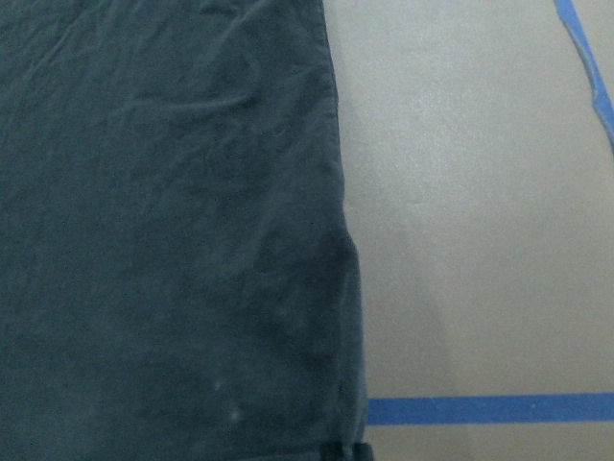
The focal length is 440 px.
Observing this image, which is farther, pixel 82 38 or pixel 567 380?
pixel 82 38

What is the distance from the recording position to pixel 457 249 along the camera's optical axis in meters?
0.201

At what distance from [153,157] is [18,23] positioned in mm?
177

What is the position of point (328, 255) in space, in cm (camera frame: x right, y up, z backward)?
(0.9, -1.2, -19.5)

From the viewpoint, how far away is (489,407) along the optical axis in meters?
0.171

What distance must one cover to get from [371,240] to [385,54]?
0.118 m

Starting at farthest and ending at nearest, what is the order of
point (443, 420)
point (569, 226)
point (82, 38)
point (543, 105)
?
1. point (82, 38)
2. point (543, 105)
3. point (569, 226)
4. point (443, 420)

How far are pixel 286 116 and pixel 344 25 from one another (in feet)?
0.262

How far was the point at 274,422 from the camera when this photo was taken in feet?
0.574

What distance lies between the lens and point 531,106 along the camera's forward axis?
8.99 inches

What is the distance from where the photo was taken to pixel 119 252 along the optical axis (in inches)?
8.70

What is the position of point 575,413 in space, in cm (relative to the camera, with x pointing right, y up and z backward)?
(10.0, -6.9, -16.6)

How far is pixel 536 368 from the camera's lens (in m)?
0.175

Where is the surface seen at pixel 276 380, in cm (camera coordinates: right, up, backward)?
(-1.3, -6.2, -18.1)

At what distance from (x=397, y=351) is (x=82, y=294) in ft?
0.493

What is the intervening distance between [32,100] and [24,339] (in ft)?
0.512

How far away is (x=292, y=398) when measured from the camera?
0.177 meters

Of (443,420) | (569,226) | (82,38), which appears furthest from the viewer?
(82,38)

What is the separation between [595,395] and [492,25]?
7.91 inches

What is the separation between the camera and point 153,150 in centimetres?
24.6

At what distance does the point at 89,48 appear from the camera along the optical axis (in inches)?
11.52

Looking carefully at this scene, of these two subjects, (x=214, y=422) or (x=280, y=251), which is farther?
(x=280, y=251)
